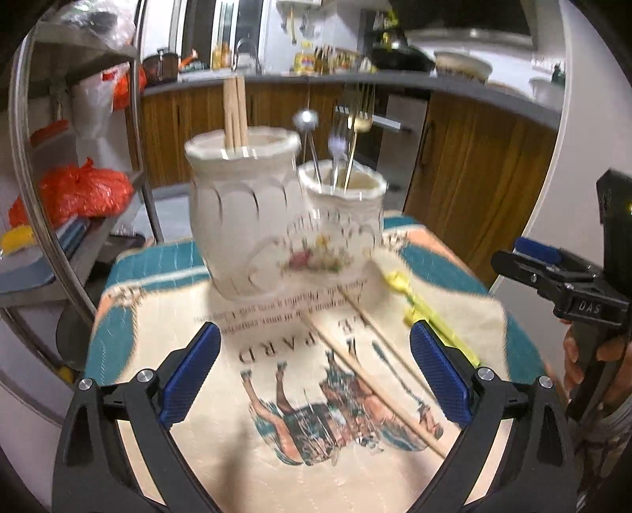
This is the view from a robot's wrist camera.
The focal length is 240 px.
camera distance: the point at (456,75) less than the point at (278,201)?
No.
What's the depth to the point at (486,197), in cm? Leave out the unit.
44.7
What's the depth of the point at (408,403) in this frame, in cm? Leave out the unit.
14.3
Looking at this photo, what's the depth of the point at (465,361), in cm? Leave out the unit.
7.2
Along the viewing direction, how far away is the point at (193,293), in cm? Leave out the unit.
20.5
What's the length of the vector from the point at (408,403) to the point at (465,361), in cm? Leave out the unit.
9.7
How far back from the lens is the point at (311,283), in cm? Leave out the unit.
23.2
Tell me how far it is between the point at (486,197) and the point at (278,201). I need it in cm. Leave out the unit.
52.7
